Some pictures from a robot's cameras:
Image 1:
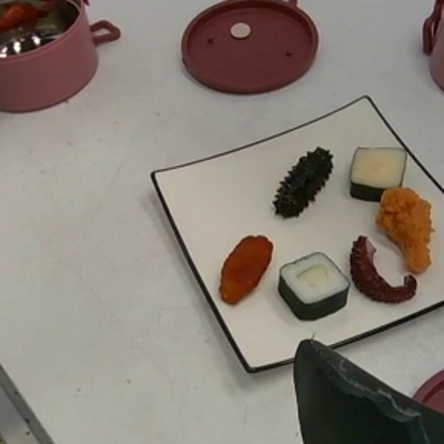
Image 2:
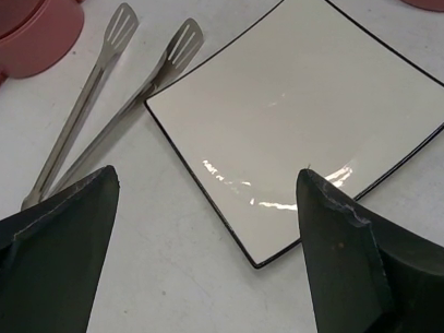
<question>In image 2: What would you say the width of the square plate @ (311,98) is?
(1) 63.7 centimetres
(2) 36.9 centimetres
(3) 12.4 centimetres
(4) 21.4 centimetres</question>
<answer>(4) 21.4 centimetres</answer>
